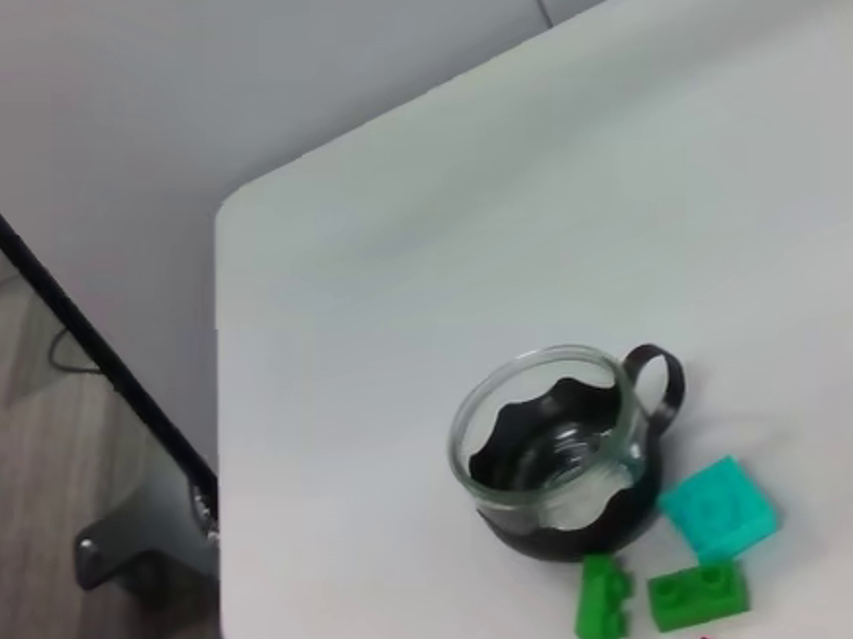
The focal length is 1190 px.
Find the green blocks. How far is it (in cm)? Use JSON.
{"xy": [657, 596], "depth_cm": 40.0}
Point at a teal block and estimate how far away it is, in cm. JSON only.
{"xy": [718, 510], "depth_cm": 42.0}
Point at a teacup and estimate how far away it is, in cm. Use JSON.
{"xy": [559, 451], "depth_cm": 46.6}
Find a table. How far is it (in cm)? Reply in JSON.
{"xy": [587, 234], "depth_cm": 59.9}
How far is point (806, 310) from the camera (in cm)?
49.1
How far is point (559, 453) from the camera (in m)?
0.47
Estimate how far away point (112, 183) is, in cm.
82.6
